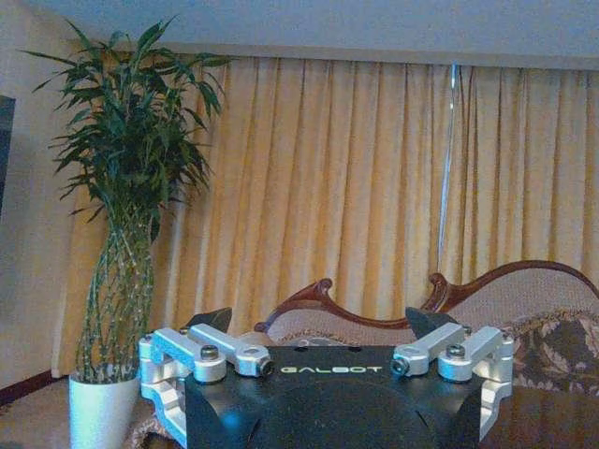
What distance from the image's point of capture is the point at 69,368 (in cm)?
245.4

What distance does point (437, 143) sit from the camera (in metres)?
2.420

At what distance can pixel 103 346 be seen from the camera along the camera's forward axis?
1931 mm

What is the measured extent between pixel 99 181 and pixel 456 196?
2075 millimetres

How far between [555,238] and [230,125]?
2.268 meters

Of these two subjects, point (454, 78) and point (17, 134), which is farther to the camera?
point (454, 78)

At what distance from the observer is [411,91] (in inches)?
97.20

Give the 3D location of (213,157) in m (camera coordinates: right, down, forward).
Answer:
(-0.601, -0.496, 2.537)

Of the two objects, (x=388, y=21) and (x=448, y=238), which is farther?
(x=448, y=238)

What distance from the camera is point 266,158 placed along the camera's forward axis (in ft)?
8.241

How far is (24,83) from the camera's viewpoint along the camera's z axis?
210.5 centimetres

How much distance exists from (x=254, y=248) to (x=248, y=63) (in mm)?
1302

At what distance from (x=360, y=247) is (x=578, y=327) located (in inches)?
47.73

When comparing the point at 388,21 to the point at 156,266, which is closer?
the point at 388,21

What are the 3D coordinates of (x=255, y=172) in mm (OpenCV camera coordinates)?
(-313, -388, 2510)

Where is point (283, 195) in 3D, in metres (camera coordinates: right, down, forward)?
(-0.121, -0.226, 2.484)

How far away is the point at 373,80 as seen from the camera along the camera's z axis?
8.175 feet

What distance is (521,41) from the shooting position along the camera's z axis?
2.035 m

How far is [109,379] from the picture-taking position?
5.926 feet

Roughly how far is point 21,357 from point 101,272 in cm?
103.6

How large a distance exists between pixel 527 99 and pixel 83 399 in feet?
10.142
